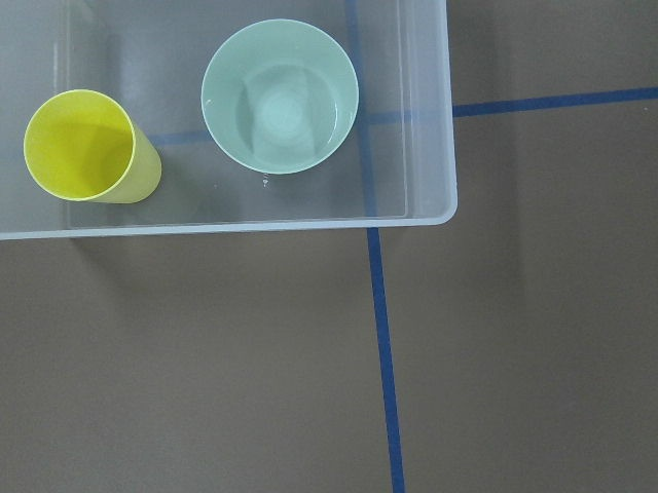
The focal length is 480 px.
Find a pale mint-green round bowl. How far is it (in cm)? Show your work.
Position in the image: (280, 95)
Edge pixels: (200, 96), (358, 96)
Size in the image = 358 - 200 = 158 px
Physical size ≈ 12.2 cm
Distance = focal length · physical size / size in the image = 480 · 12.2 / 158 = 37.1 cm
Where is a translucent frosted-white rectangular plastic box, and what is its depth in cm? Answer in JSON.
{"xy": [427, 154], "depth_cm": 36.1}
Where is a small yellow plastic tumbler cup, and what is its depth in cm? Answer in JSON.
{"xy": [90, 149], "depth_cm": 38.5}
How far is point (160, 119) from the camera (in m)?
0.411
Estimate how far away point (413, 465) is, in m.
0.394
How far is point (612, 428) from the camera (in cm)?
39.4
